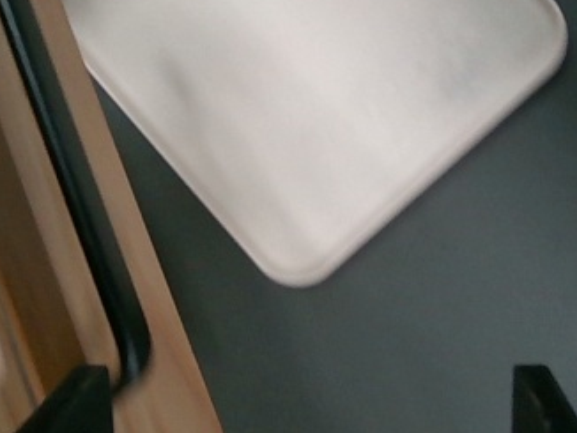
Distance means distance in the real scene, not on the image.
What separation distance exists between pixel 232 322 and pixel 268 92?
0.553 feet

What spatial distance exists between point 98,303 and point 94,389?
0.413ft

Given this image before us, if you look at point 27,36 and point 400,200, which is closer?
point 27,36

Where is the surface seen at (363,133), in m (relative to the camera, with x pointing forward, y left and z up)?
(0.466, -0.052, 0.058)

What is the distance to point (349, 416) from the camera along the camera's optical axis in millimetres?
499

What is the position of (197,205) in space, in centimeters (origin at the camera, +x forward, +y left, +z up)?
(50.5, 6.5, 0.9)

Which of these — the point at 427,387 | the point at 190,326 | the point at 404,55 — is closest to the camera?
the point at 404,55

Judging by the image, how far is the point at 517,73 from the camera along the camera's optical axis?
0.434 meters

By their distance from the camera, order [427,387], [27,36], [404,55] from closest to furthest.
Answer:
[27,36] < [404,55] < [427,387]

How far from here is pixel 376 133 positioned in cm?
46.4

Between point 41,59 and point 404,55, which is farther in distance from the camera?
point 404,55

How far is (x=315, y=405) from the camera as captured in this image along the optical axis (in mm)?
504

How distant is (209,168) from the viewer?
496 mm

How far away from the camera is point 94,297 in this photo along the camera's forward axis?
0.261m

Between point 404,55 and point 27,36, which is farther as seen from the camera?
point 404,55

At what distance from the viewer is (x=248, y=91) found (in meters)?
0.482

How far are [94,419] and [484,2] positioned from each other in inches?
15.07

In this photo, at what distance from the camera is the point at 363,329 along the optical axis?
0.487 metres

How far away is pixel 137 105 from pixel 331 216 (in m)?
0.164

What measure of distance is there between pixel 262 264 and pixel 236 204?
47mm

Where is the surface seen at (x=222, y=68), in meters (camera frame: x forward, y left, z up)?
(0.484, 0.047, 0.106)

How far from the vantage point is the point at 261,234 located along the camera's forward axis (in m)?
0.494

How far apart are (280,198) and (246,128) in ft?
0.182
